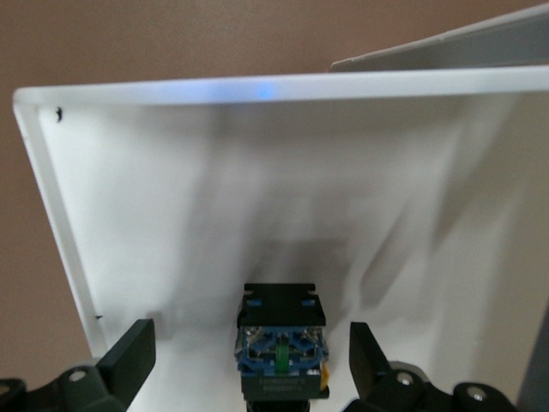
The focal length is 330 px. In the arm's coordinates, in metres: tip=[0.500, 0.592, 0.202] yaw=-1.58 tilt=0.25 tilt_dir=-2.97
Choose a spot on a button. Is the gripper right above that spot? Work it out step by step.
Button: at (282, 352)
Spot straight below the gripper: (254, 328)
Offset right in the image ≈ 0.011 m
Offset up in the image ≈ 0.016 m (measured in the arm's xy plane; from this camera angle, the point appears below the landing spot)
Image right, in the arm's axes = (cos(yaw), sin(yaw)) = (cos(-1.58), sin(-1.58)) = (-0.009, -1.000)
Image up, in the arm's axes = (-sin(yaw), cos(yaw)) = (1.000, -0.009)
Move = offset right × image right + offset up × image up = 0.011 × (-0.009, -1.000) + 0.016 × (1.000, -0.009) = (0.016, -0.011) m
Target = tip + move = (0.500, 0.592) + (0.016, -0.011) = (0.516, 0.581) m
Distance to move = √(0.016² + (-0.011)²) = 0.019 m
Lined up (within 0.02 m)? 0.019 < 0.02, so yes
